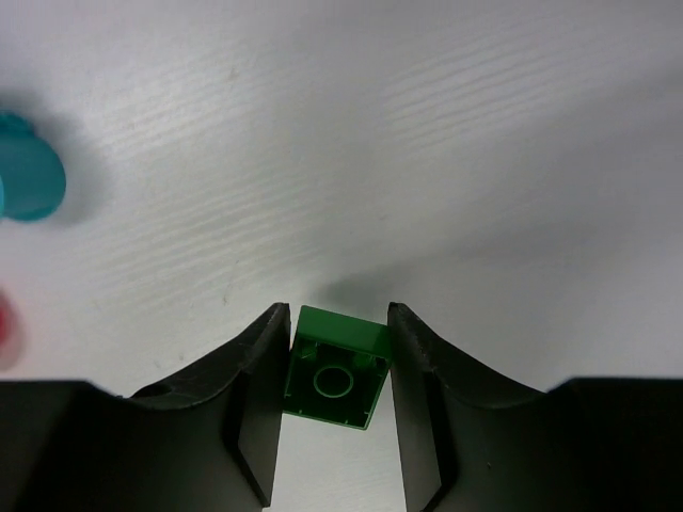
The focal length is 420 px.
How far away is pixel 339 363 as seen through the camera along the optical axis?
131mm

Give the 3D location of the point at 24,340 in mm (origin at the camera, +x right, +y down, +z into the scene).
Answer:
(-140, 39, 185)

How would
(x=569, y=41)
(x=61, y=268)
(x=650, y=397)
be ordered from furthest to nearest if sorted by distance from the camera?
(x=61, y=268)
(x=569, y=41)
(x=650, y=397)

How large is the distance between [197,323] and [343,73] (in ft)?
0.385

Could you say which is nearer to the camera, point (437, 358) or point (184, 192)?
point (437, 358)

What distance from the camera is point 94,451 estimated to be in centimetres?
3.8

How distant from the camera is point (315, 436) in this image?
194 mm

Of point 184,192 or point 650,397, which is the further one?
point 184,192

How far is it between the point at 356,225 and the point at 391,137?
0.036 m

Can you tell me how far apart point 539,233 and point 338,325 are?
0.298 feet

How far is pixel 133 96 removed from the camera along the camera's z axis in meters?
0.156

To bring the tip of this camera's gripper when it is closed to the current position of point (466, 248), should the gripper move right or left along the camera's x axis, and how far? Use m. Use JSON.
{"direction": "right", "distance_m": 0.051}

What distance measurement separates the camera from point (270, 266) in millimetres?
172

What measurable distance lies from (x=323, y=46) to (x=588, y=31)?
0.305 ft

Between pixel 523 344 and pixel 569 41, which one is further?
pixel 523 344

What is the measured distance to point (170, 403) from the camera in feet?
0.205

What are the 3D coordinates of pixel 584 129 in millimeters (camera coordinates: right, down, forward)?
(91, -46, 154)

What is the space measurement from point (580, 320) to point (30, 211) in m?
0.224

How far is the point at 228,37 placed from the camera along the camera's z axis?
14.9cm

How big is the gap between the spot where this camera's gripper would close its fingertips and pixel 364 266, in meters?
0.029

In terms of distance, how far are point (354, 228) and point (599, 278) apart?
0.101 metres

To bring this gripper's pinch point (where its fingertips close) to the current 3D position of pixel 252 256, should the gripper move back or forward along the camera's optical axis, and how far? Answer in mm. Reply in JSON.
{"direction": "forward", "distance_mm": 22}

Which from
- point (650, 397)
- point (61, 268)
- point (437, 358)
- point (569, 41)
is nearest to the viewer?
point (650, 397)

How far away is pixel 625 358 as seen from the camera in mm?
178

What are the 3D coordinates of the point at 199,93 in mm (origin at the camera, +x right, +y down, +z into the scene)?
(-51, -60, 155)

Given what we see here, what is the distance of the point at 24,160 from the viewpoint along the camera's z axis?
0.146m

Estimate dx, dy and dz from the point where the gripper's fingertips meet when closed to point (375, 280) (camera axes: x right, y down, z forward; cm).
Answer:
(1.5, -1.0, 2.3)
